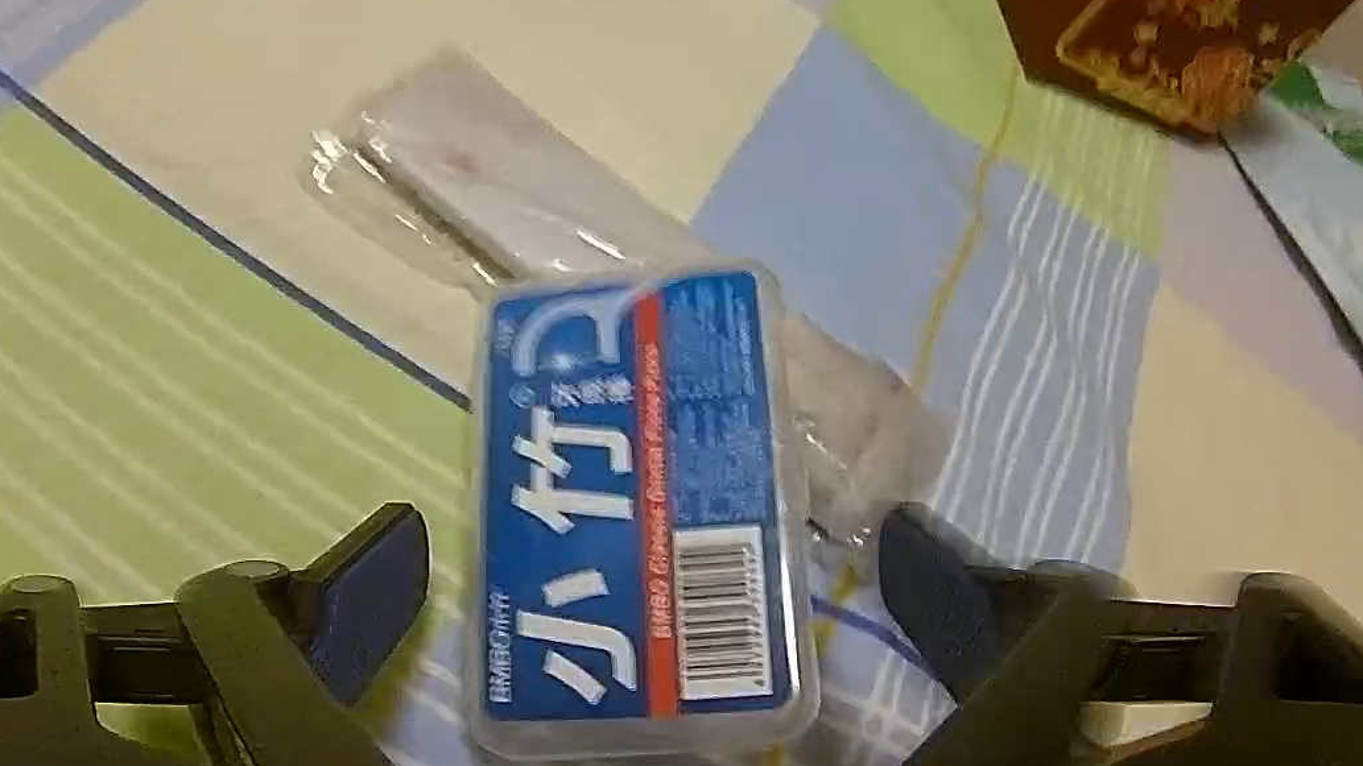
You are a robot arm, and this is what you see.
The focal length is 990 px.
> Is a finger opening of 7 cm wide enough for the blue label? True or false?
true
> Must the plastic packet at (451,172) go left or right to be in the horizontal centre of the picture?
right
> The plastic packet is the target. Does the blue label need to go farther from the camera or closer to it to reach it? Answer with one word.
farther
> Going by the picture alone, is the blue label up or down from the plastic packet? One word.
down
